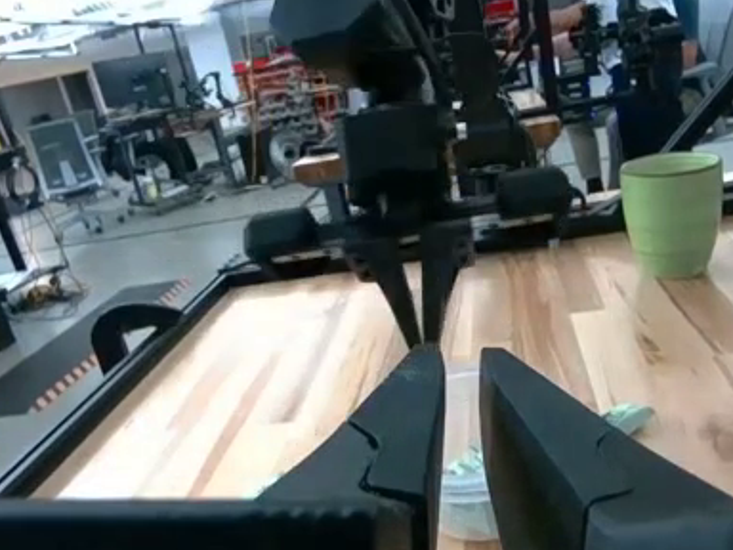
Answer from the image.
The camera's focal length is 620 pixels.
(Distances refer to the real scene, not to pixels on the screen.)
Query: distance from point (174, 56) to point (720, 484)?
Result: 5.24 m
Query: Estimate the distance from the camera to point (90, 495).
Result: 0.45 m
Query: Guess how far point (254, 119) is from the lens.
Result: 4.71 m
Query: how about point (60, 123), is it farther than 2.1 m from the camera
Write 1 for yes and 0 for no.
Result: 1
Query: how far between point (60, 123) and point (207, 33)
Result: 1.28 m
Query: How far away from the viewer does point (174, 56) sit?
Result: 4.94 m
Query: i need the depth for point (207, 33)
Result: 4.89 m
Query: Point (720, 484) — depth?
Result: 0.32 m
